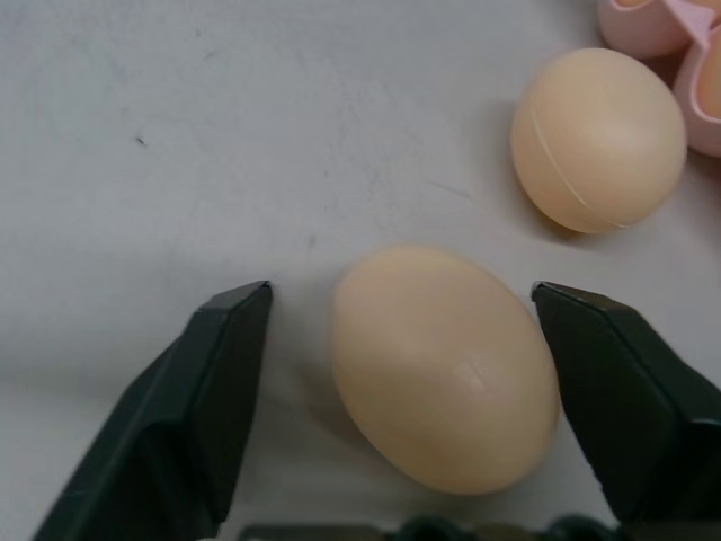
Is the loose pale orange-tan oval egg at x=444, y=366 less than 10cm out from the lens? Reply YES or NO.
YES.

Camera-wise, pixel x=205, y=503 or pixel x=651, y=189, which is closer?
Pixel x=205, y=503.

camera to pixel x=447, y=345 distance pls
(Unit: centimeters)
7.4cm.

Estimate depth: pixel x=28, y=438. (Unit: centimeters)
8.3cm.

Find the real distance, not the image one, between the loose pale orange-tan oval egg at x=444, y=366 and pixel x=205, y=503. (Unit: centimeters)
4.3cm.

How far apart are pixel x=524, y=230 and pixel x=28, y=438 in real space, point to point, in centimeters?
12.2cm.

